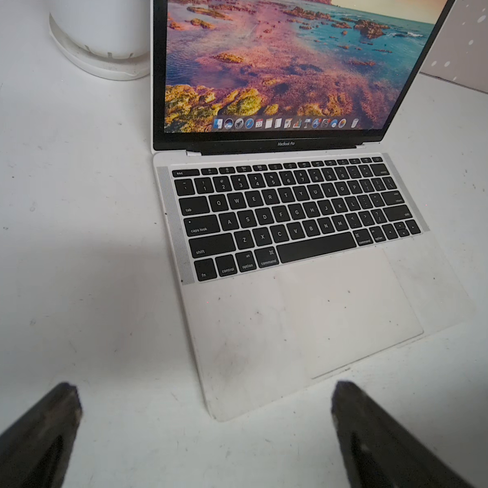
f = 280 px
Q: Does the laptop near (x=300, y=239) lie closer than 0.37 m to the tips of the claw? Write 1 for yes and 0 for no.
A: 1
